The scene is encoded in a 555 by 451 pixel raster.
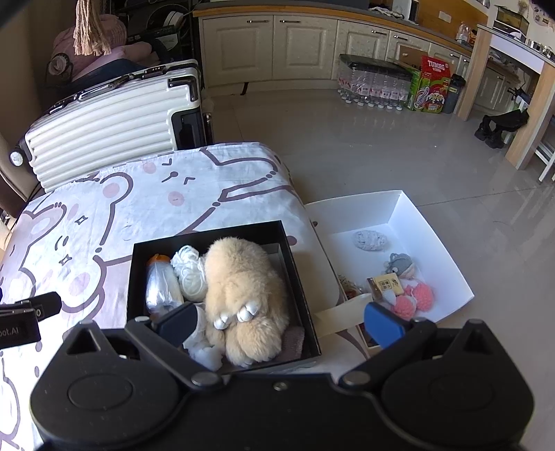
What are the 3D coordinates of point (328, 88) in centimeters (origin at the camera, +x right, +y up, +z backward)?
(26.4, 89.4, -130.7)

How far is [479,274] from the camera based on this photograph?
57.0 cm

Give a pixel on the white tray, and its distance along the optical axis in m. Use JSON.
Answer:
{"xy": [392, 208], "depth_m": 0.609}

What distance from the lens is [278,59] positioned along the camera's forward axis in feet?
3.671

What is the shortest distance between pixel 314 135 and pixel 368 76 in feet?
1.696

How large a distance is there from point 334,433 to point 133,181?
0.575m

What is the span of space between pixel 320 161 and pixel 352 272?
441 millimetres

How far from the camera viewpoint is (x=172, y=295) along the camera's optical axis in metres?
0.266

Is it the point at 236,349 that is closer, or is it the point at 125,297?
the point at 236,349

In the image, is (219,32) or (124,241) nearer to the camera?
(124,241)

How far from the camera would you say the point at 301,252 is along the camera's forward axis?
15.41 inches

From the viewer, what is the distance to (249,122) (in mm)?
1009

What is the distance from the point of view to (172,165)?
0.506m

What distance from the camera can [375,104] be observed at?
1193 millimetres

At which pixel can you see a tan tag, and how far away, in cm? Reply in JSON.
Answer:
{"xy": [385, 284], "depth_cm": 51.7}

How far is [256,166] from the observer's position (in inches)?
20.21

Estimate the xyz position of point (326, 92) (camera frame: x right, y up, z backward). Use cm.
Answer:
(25.0, 85.1, -128.7)

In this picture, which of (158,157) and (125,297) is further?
(158,157)

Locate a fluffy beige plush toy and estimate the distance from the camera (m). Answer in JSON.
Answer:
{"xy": [242, 280], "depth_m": 0.265}

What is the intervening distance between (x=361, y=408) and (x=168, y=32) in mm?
1284
